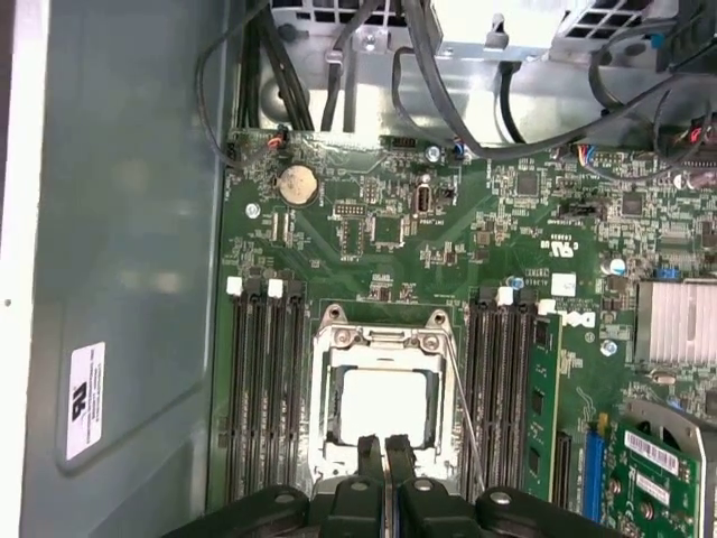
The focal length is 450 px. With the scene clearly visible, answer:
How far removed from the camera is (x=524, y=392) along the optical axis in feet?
0.76

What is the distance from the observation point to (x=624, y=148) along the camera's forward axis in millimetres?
250

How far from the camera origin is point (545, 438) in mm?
212

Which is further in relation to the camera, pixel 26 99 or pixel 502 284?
pixel 502 284

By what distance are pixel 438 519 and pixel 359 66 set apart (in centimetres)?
23.3

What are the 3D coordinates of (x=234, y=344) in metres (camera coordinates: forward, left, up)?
(0.232, 0.063, -0.037)

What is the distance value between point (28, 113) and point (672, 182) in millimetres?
281

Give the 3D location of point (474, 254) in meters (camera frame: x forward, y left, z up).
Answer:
(0.237, -0.063, 0.010)

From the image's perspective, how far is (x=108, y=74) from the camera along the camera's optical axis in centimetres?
12.6

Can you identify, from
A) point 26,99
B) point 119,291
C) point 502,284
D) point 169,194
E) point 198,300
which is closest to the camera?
point 26,99

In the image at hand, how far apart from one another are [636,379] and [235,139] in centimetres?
25.1

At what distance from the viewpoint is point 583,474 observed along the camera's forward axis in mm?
236

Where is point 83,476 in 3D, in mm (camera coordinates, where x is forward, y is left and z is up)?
(127, 79, -59)

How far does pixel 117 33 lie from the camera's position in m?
0.13

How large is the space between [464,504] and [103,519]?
0.375ft

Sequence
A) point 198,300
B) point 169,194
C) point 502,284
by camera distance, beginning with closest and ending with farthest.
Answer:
1. point 169,194
2. point 198,300
3. point 502,284

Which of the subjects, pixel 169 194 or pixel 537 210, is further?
pixel 537 210

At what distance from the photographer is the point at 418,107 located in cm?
25.1

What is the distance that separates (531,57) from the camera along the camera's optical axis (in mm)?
166

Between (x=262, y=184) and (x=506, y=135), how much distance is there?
139mm

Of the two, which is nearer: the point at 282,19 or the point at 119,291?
the point at 119,291

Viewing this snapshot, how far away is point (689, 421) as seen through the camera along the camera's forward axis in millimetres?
176
